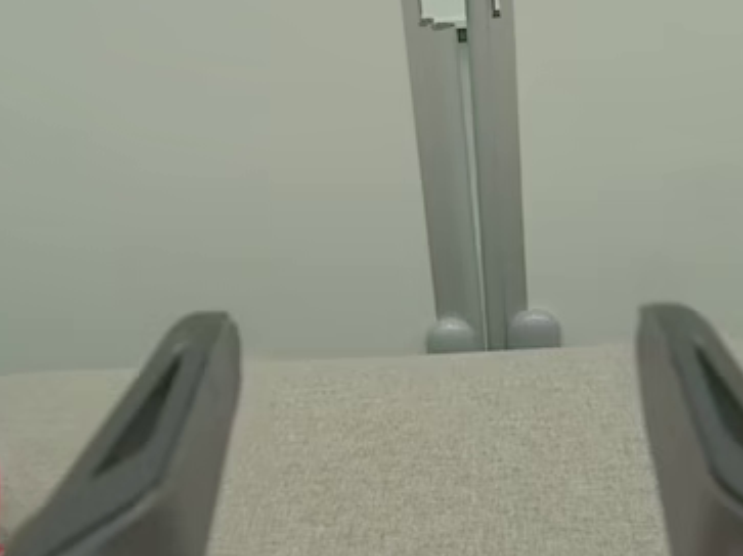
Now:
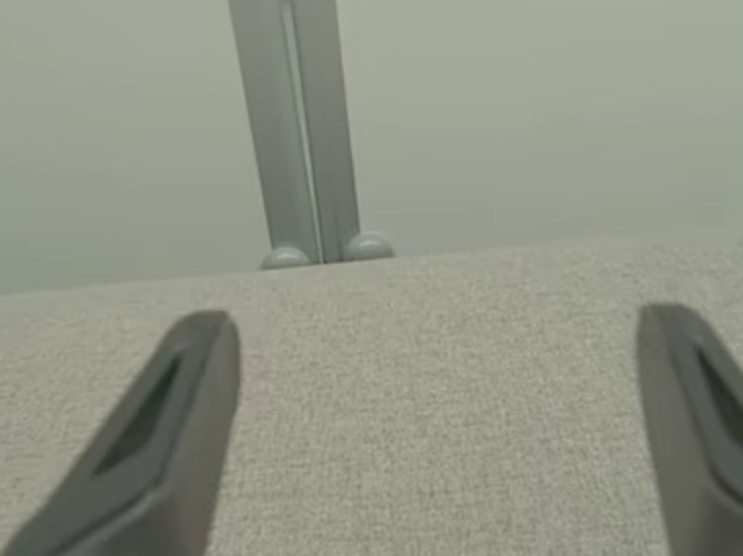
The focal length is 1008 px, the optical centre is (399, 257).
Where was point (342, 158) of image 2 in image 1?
[513, 231]
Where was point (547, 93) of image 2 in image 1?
[732, 170]
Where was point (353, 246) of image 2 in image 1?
[518, 320]
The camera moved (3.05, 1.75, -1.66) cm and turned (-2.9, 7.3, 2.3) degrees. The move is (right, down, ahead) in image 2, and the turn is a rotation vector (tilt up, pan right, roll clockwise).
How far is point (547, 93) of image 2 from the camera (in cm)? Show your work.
Match in image 1: (732, 170)
Lens distortion: small
Corrected for the turn = (732, 170) rotated by (2.9, -7.3, -2.3) degrees = (591, 112)
Shift in x = 591 - 547 = 44 px
Pixels from centre = 591 - 399 = 192 px
Depth = (focal length * move right - pixels from centre * move ahead) / shift = (1008 * 3.05 - 192 * (-1.66)) / 44 = (3074.4 - (-318.72)) / 44 = 3393.12 / 44 = 77.1 cm
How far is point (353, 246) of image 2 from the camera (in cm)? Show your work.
Match in image 1: (518, 320)
Lens distortion: small
Corrected for the turn = (518, 320) rotated by (2.9, -7.3, -2.3) degrees = (390, 266)
Shift in x = 390 - 353 = 37 px
Pixels from centre = 390 - 399 = -9 px
Depth = (focal length * move right - pixels from centre * move ahead) / shift = (1008 * 3.05 - (-9) * (-1.66)) / 37 = (3074.4 - 14.94) / 37 = 3059.46 / 37 = 82.7 cm
